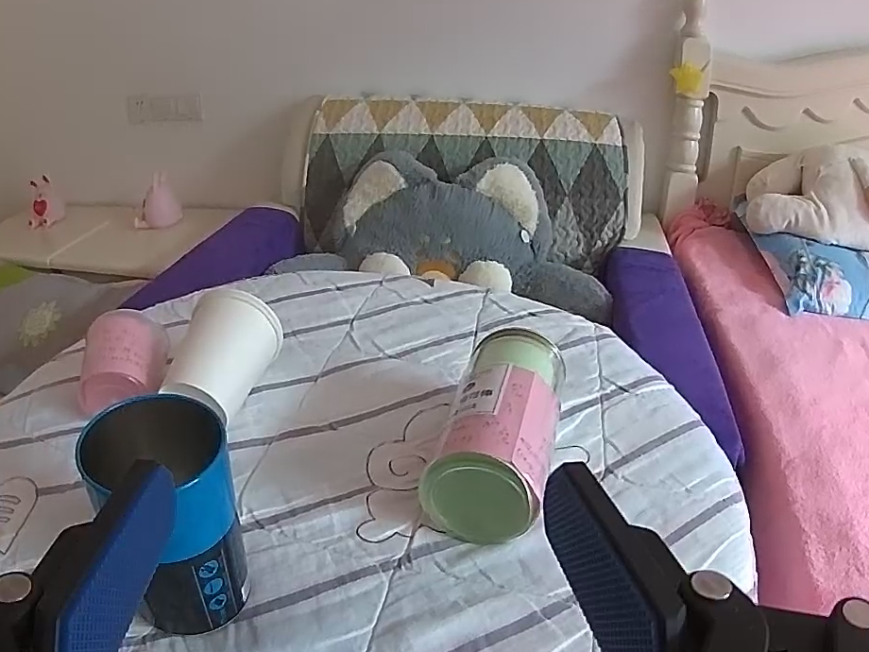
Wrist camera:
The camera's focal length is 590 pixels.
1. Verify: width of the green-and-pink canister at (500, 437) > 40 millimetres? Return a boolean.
True
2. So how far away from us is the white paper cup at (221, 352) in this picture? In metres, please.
The white paper cup at (221, 352) sits about 0.389 metres away.
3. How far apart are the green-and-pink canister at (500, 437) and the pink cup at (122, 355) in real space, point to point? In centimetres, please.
About 25.9 centimetres apart.
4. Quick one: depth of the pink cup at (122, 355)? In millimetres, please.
386 millimetres or so.
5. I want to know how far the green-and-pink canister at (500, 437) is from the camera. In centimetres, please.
The green-and-pink canister at (500, 437) sits about 28.4 centimetres away.
